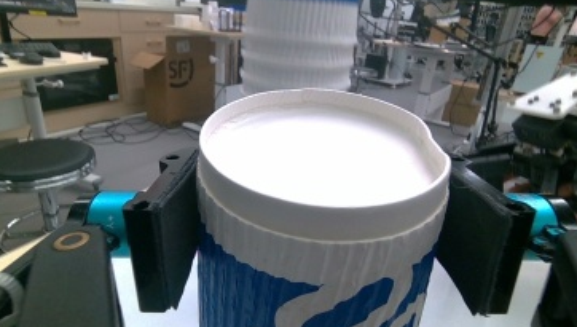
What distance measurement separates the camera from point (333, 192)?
0.07 m

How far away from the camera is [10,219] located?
142.2 centimetres

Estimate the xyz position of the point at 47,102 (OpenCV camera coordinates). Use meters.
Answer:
(-1.619, -0.407, 2.262)

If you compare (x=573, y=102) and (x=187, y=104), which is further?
(x=187, y=104)

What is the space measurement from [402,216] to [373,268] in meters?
0.01

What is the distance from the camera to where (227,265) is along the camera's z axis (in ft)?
0.25

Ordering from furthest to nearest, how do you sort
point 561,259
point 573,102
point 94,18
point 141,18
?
point 141,18 > point 94,18 > point 573,102 > point 561,259

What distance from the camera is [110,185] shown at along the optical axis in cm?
175.9

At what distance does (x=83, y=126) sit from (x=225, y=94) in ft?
3.64

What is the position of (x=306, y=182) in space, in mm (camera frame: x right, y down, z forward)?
(4, 4, 73)

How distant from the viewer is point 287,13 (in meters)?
0.20

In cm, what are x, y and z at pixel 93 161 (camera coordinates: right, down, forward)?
(-64.6, -0.5, 112.2)

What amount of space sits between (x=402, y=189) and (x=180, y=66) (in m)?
2.66

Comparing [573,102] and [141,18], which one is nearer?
[573,102]

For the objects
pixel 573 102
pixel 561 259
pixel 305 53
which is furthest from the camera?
pixel 573 102

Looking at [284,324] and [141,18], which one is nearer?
[284,324]

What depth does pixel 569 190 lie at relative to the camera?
30.5cm

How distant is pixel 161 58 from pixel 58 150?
1.47 meters

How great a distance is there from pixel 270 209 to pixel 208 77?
2809mm

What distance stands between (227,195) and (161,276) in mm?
25

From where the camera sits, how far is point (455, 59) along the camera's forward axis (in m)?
1.47

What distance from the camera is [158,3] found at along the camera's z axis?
2.86 metres

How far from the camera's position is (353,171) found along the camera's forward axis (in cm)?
7.9
